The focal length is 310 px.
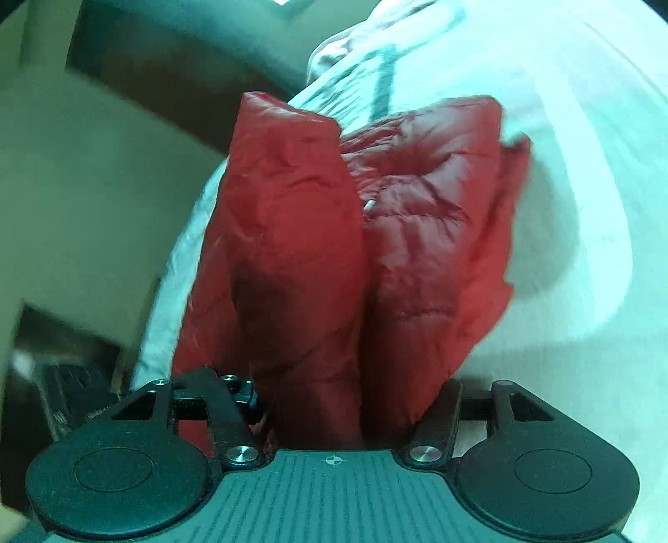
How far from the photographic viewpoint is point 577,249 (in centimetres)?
9.7

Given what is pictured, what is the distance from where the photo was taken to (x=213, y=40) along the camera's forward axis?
4.585 ft

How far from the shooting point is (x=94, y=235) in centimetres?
160.3

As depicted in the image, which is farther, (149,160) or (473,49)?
(149,160)

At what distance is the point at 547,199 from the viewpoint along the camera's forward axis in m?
0.11

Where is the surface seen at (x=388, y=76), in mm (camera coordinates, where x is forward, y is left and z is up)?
(282, -57, 232)

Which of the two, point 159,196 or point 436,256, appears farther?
point 159,196

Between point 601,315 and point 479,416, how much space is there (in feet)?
0.20

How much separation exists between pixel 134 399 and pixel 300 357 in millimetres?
51

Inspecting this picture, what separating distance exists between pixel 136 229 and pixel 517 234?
2.30m

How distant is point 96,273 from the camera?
1.58 metres

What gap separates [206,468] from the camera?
5.0cm

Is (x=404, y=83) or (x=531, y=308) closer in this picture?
(x=531, y=308)

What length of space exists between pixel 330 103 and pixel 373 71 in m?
0.07

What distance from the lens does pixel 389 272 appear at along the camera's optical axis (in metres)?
0.09

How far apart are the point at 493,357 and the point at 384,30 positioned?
50.6 centimetres

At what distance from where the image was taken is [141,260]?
5.985ft

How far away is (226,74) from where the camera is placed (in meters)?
1.67

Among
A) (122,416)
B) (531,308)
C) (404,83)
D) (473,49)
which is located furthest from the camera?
(404,83)

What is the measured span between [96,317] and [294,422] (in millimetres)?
2090

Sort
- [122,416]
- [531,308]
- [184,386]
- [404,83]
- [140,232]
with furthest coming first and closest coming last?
1. [140,232]
2. [404,83]
3. [531,308]
4. [184,386]
5. [122,416]

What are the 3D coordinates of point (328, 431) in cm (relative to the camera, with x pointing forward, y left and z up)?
(8.5, 0.2, -4.2)

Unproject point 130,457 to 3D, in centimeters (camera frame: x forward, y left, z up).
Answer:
(4.7, 4.3, -3.5)
